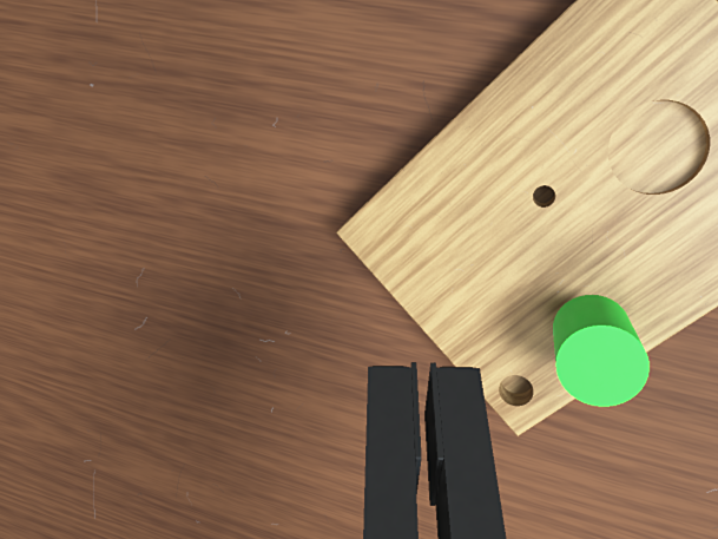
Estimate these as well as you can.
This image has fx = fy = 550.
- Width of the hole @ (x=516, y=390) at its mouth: 0.015m
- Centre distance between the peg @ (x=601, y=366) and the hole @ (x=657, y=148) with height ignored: 0.077m
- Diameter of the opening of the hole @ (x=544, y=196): 0.009m
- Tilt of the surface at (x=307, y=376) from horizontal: 0 deg
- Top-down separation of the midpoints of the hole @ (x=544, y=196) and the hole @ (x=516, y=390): 0.088m
